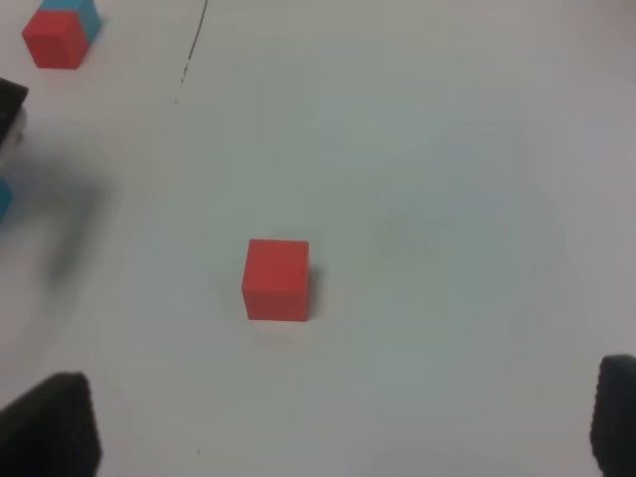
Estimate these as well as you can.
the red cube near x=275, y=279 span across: 4 cm.
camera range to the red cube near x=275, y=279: 38 cm.
